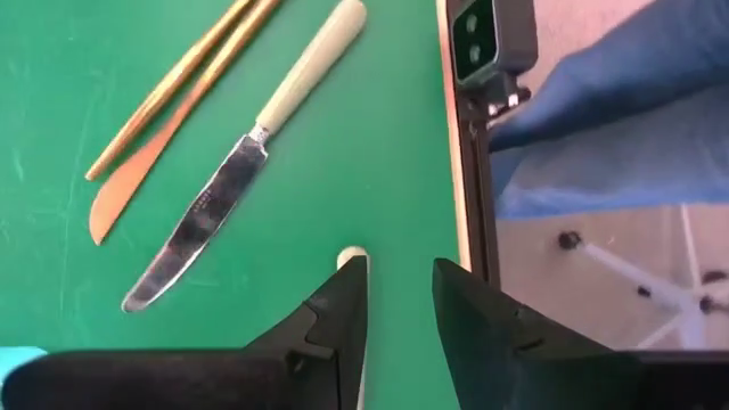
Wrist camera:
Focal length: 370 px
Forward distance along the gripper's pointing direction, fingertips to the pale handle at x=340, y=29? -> The approach-axis offset between the TCP and the pale handle at x=340, y=29 is 6.1 in.
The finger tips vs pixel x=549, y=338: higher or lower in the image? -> The finger tips are higher in the image.
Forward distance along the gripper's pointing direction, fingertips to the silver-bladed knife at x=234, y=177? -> The approach-axis offset between the TCP and the silver-bladed knife at x=234, y=177 is 4.4 in.
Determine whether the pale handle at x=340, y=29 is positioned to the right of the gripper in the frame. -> No
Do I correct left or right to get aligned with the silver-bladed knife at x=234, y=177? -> With the gripper as reference, the silver-bladed knife at x=234, y=177 sits to the left.
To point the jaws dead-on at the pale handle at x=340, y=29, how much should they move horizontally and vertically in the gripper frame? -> To line the gripper up with the pale handle at x=340, y=29 in its own frame, it should move 1.1 in to the left and 3.2 in up.
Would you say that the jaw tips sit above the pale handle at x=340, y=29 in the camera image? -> No.
